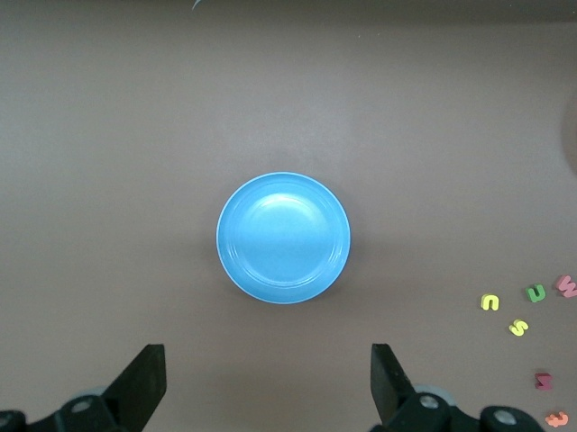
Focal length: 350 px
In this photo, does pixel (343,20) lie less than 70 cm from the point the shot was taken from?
Yes

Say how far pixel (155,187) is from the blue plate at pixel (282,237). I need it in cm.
20.9 cm

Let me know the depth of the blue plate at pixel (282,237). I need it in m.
0.533 m

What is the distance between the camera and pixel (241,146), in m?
0.527 m

